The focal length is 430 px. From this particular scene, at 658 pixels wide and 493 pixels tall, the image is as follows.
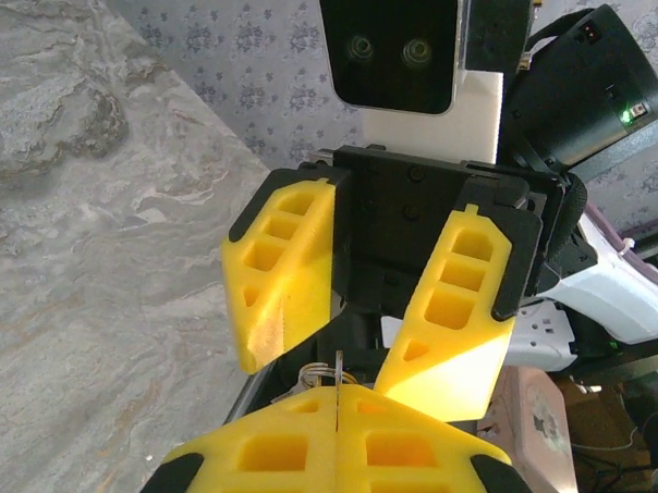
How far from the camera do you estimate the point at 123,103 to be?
54.0 centimetres

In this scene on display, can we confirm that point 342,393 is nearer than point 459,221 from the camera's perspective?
Yes

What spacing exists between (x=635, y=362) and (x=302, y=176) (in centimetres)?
40.7

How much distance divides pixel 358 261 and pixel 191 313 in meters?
0.344

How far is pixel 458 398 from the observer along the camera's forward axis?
10.6 cm

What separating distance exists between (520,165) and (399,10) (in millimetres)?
110

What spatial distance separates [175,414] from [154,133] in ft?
1.144

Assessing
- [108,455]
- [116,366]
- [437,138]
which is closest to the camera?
[437,138]

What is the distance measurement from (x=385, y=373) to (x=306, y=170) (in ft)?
0.278

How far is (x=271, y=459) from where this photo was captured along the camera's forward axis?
0.071 meters

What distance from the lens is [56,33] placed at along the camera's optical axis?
517 millimetres

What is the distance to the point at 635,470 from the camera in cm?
237.9

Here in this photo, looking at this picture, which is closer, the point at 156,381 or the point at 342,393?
the point at 342,393

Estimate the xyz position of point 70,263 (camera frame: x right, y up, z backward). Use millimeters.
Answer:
(-247, -17, -405)

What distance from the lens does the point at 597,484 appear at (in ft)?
7.845

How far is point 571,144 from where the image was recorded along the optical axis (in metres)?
0.191

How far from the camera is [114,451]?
36.1cm

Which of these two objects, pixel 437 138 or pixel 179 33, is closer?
pixel 437 138

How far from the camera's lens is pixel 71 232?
420 mm

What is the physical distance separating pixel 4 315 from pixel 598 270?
0.466m

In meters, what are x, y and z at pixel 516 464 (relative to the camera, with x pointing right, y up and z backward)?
(0.293, -0.339, -0.656)

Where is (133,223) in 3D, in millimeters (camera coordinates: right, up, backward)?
(-217, 25, -473)

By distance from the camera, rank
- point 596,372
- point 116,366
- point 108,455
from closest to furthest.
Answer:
point 108,455 → point 116,366 → point 596,372
